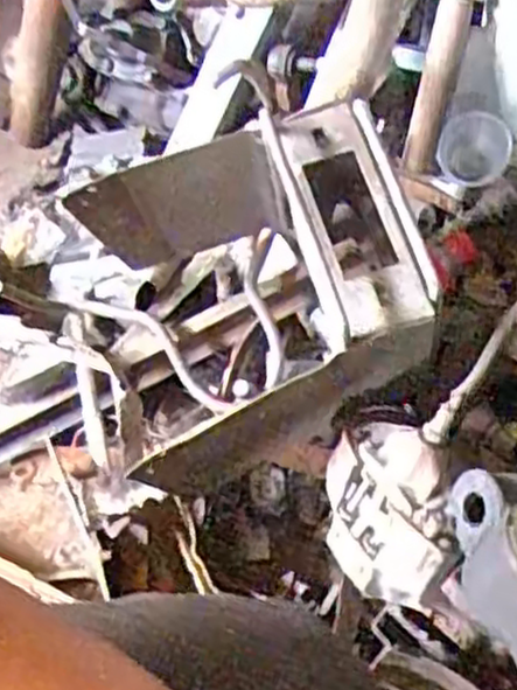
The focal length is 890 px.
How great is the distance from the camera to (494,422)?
75.7 centimetres

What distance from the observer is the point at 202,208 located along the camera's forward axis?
82.4 centimetres

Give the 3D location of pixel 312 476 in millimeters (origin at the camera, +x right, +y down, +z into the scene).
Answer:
(51, 124, 836)

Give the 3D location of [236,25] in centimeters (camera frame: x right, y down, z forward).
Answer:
(-2.7, -38.8, 106.4)

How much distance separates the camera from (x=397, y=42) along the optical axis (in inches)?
39.20

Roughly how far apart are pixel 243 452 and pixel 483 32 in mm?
487

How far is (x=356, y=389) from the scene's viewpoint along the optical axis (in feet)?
2.548

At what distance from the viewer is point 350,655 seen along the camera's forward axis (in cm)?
74.9

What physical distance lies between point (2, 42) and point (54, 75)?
9.9 centimetres

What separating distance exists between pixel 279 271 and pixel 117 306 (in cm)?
17.1

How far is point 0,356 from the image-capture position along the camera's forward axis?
980 mm

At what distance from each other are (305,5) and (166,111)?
235 mm

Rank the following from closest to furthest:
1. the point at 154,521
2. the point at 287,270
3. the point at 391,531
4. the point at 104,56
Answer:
1. the point at 391,531
2. the point at 154,521
3. the point at 287,270
4. the point at 104,56

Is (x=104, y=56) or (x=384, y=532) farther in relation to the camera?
(x=104, y=56)

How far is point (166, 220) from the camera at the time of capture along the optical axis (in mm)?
861

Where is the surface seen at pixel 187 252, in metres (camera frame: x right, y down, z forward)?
(-0.069, -0.090, 0.868)

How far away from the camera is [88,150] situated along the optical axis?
1176mm

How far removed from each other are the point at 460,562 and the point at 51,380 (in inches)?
18.63

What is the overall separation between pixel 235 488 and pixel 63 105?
0.698 meters

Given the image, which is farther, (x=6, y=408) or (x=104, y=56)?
(x=104, y=56)

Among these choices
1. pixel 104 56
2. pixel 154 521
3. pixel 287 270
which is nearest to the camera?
pixel 154 521

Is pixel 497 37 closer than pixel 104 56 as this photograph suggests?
Yes

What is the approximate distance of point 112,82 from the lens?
1.188 metres
